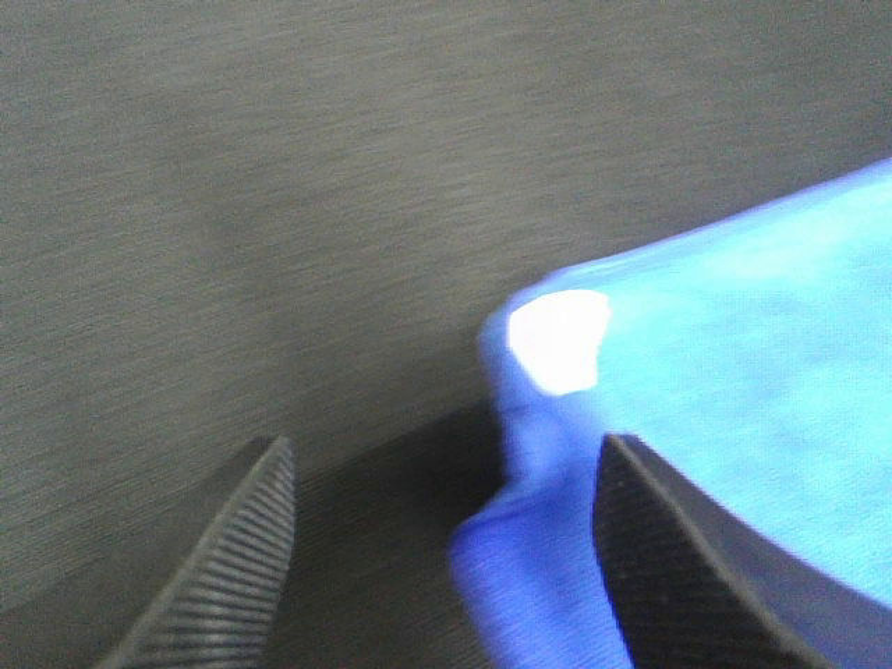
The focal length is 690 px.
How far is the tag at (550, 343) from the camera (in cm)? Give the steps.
Actual size ≈ 2.9 cm
Edges: (508, 343), (601, 343)
Size in the image = 601 − 508 = 93 px
Depth = focal length × actual size / size in the image = 690 × 2.9 / 93 = 21.5 cm
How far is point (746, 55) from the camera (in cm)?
30.1
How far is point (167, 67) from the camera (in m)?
0.27
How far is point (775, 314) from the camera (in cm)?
22.7
